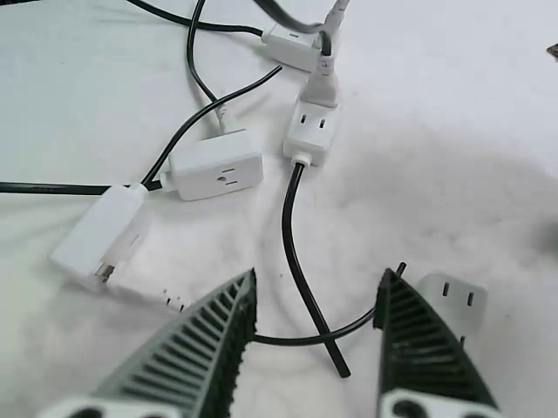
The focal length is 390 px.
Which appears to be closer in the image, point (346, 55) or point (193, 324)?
point (193, 324)

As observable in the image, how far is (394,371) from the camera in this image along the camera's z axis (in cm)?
8.7

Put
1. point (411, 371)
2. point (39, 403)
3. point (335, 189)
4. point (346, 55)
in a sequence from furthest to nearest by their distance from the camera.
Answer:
point (346, 55) > point (335, 189) > point (39, 403) > point (411, 371)

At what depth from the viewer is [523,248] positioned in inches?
8.94

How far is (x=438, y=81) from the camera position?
29.7 centimetres

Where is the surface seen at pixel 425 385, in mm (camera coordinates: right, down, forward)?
(30, 37, 82)

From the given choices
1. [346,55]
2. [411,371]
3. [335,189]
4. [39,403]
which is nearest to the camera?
[411,371]

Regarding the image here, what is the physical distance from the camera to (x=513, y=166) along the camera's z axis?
0.26 m

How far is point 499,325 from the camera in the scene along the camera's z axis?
20.3 centimetres

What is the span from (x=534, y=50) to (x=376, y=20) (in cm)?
13.2

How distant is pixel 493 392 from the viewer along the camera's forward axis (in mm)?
187

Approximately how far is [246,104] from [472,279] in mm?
181

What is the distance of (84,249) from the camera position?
0.603 ft

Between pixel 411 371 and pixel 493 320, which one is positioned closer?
pixel 411 371

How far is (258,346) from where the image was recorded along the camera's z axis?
0.630 feet

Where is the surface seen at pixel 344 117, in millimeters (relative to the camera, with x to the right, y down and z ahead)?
(45, -63, 273)

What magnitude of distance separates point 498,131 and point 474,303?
14.4 centimetres

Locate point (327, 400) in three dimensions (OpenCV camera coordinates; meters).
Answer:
(0.022, 0.088, 0.182)

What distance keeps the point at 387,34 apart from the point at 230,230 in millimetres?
219

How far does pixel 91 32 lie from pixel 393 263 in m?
0.28

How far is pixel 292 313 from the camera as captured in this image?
20.1 cm

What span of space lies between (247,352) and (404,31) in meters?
0.28

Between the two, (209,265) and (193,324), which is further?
(209,265)
